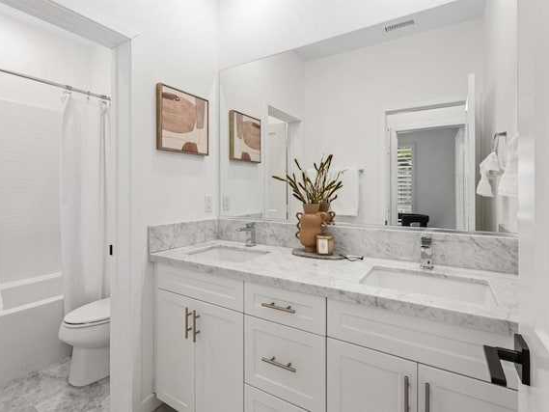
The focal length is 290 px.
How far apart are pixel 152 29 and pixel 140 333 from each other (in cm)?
167

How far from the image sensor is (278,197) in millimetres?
1890

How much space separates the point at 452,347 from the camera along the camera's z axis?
2.80 ft

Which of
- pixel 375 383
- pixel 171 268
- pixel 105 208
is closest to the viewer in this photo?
pixel 375 383

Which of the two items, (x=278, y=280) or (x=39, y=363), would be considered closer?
(x=278, y=280)

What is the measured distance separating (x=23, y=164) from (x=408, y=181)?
2862mm

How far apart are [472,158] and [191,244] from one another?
5.19 feet

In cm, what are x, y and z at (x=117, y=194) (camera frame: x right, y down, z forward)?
(-83, -6, 155)

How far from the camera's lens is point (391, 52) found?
1.50 m

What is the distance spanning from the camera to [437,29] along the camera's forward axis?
4.54ft

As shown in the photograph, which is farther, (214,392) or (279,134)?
(279,134)

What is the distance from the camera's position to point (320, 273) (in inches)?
48.3

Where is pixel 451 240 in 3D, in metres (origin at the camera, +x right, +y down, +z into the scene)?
(0.80, 0.16, 1.33)

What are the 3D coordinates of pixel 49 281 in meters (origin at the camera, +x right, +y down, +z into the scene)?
(-1.91, 0.64, 2.48)

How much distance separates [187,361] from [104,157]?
1702mm

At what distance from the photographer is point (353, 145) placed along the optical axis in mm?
1622

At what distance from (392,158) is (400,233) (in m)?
0.38

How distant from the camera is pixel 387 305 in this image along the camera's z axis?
94 cm

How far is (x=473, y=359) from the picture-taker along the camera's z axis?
0.82 meters

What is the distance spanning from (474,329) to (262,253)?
111 cm

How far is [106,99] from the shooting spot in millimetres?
2336

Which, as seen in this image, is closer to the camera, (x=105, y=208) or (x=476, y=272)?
(x=476, y=272)

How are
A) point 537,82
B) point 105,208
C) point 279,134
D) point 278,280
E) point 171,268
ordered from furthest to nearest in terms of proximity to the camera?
point 105,208 → point 279,134 → point 171,268 → point 278,280 → point 537,82
